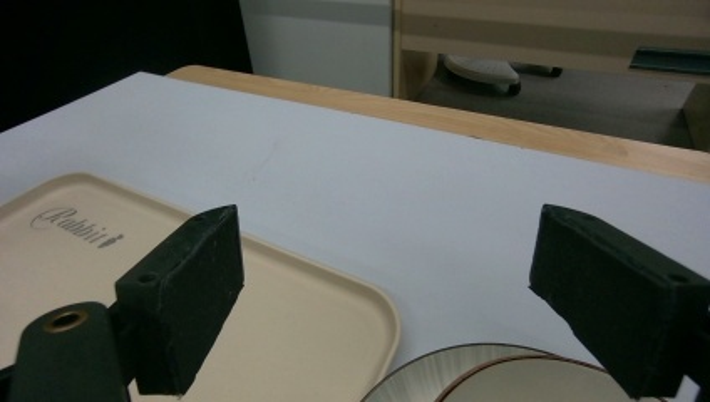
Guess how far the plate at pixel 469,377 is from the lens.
13.7cm from the camera.
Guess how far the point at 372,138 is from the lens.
40.7cm from the camera.
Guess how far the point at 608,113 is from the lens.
152.3cm from the camera.
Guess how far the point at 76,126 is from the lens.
47.0cm from the camera.
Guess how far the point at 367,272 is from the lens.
26.6cm from the camera.
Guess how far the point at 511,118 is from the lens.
153.6cm from the camera.
